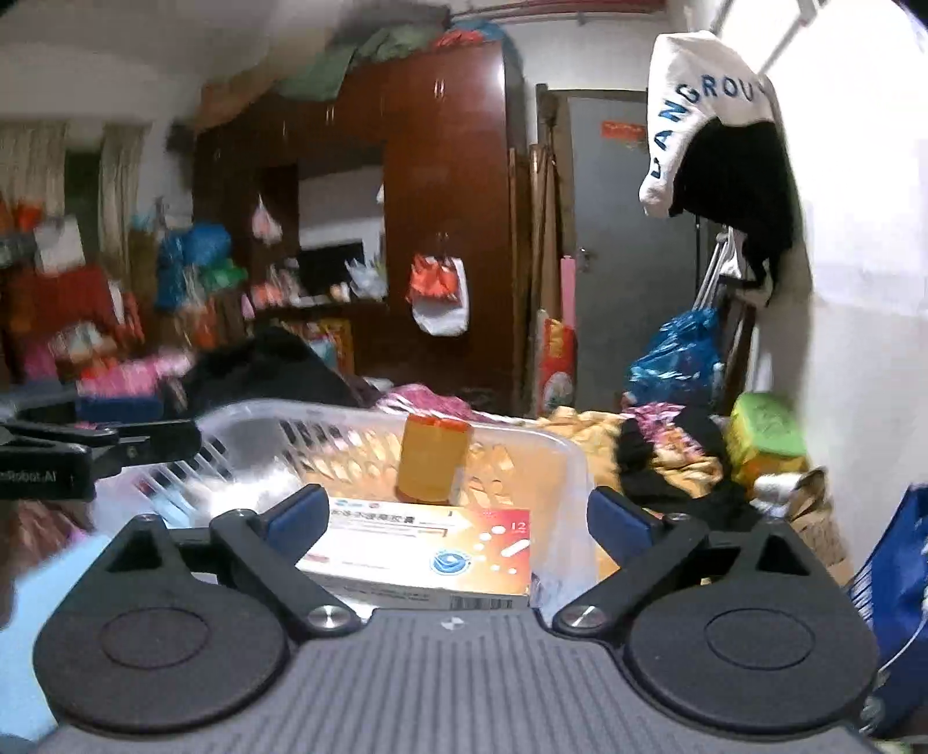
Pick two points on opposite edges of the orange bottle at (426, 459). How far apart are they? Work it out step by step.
Real size ≈ 4.2 cm
Edges: (400, 456), (466, 465)
Size in pixels = sqrt((466 - 400)^2 + (465 - 456)^2) = 67 px
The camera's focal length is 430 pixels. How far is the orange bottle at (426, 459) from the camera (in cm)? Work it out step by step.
Depth = focal length * real size / size in pixels = 430 * 4.2 / 67 = 27.0 cm
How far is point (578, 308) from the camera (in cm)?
253.7
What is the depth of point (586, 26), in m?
2.10
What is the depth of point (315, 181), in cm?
303.3
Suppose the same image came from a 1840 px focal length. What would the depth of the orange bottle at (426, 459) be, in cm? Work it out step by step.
Depth = focal length * real size / size in pixels = 1840 * 4.2 / 67 = 115.3 cm
